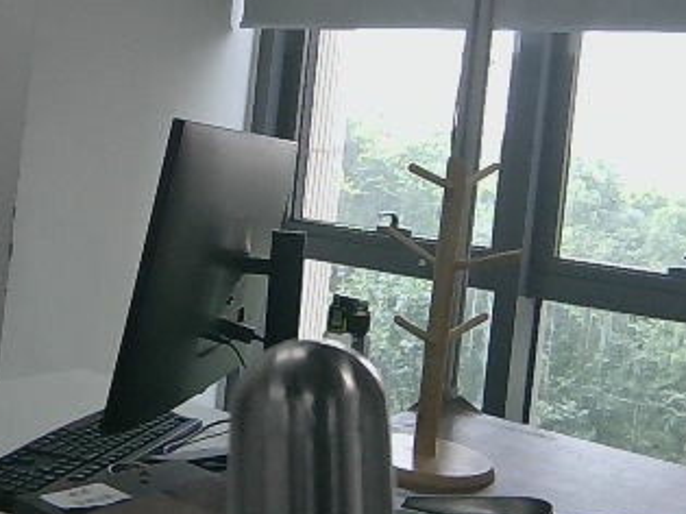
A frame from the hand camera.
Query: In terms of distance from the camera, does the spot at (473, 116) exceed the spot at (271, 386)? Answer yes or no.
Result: Yes
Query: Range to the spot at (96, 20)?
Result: 2.48 metres
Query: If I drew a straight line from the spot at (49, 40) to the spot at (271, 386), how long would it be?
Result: 2.37 metres
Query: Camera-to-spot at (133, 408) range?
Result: 1.03 metres
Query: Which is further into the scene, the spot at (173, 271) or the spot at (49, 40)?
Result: The spot at (49, 40)
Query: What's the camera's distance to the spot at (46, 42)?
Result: 2.34 metres
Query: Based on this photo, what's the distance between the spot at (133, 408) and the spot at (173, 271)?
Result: 0.14 metres
